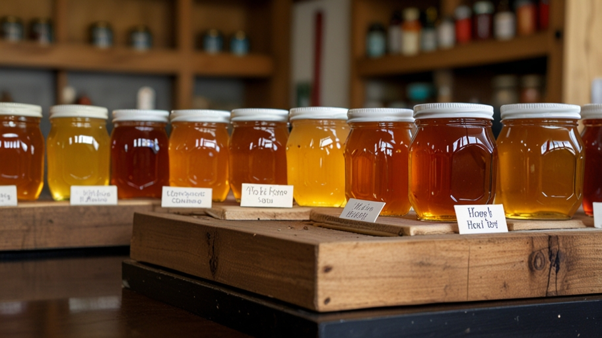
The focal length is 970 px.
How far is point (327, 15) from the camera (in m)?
3.095
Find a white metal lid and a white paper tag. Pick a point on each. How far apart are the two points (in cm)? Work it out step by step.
White metal lid: pixel (540, 111), depth ≈ 101.7 cm
White paper tag: pixel (480, 218), depth ≈ 95.0 cm
Offset in the image plane ≈ 13.2 cm
Depth offset = 101.7 − 95.0 = 6.7 cm
Total distance = √(offset in the image plane² + depth offset²) = √(13.2² + 6.7²) = 14.8 cm
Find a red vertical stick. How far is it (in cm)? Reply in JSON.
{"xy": [317, 60], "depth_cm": 311.3}
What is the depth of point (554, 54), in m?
2.069
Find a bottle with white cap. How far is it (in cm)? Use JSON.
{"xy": [451, 158], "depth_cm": 97.9}
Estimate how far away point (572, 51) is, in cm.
203.2
